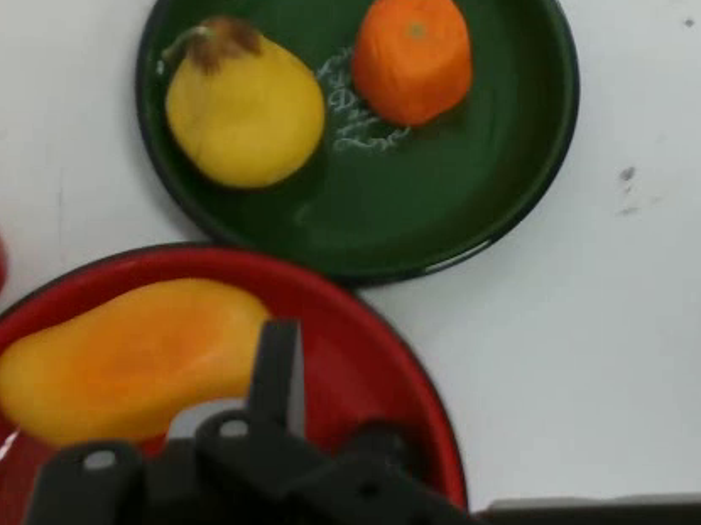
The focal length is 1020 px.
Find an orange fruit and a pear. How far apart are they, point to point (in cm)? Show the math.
Orange fruit: at (412, 56), depth: about 49.8 cm
Pear: at (244, 110), depth: about 46.1 cm
Difference in the image plane: about 8.4 cm
Depth difference = 49.8 - 46.1 = 3.7 cm
Distance = sqrt(difference in the image plane^2 + depth difference^2) = sqrt(8.4^2 + 3.7^2) = 9.2 cm
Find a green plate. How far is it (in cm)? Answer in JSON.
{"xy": [510, 154], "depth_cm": 52.2}
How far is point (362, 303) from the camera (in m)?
0.460
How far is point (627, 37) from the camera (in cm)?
56.0
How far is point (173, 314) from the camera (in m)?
0.440
